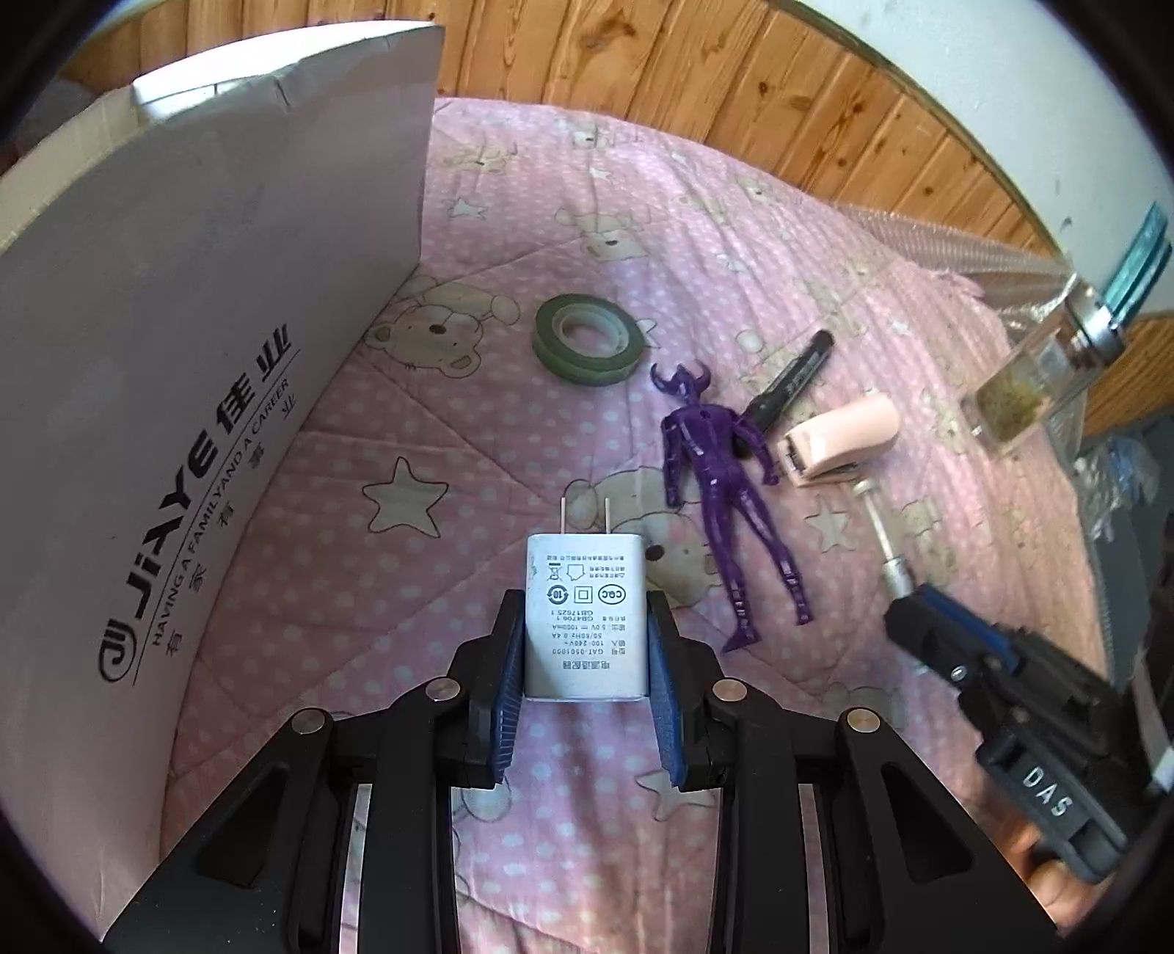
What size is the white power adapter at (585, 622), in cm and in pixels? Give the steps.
True size: about 4.1 cm
Edge pixels: (585, 533), (585, 699)
Size in pixels = 699 - 533 = 166 px
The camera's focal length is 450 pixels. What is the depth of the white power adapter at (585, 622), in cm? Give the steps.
Distance from the camera = focal length * true size / size in pixels = 450 * 4.1 / 166 = 11.1 cm
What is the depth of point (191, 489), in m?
0.082
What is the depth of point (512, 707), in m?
0.087
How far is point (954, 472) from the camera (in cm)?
23.7
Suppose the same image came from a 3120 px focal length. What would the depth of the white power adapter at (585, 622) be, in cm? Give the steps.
Distance from the camera = focal length * true size / size in pixels = 3120 * 4.1 / 166 = 77.1 cm
